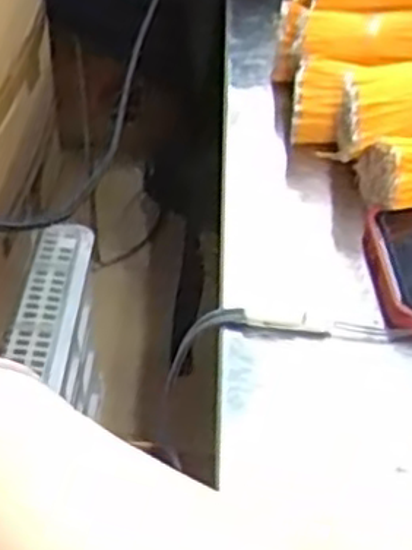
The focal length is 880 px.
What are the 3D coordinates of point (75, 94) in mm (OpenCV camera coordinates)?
(-204, -274, 1395)

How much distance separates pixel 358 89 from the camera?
446mm

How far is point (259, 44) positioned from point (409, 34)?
112 mm

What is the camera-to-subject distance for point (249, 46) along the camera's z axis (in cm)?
58.7

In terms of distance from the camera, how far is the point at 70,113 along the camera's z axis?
1449 millimetres

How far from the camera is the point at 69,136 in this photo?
150.4cm

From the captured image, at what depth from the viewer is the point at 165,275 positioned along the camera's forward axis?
1.575 meters

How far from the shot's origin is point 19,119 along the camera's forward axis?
905mm

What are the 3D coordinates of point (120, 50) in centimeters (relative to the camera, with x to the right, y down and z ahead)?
(-11.3, -28.4, 118.1)

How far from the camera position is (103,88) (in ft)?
4.431

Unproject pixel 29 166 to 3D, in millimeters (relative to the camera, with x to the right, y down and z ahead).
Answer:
(-191, -116, 964)

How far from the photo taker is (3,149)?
0.888 m

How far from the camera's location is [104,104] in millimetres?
1393
